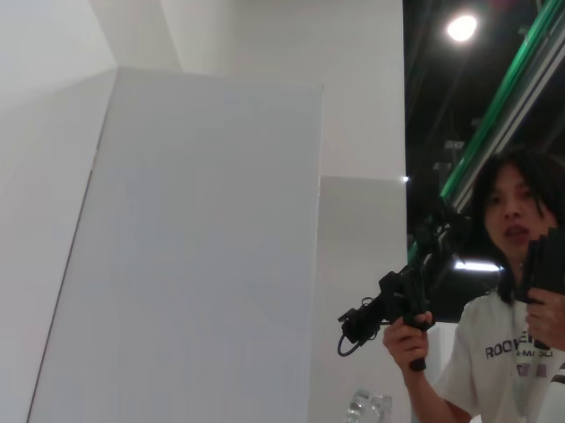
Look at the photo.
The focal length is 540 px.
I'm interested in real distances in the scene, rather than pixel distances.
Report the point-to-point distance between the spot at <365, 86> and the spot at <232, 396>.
1.844 metres.
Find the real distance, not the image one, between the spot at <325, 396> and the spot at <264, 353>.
1.029 metres.
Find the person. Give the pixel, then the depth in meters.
<505, 292>, 1.059 metres
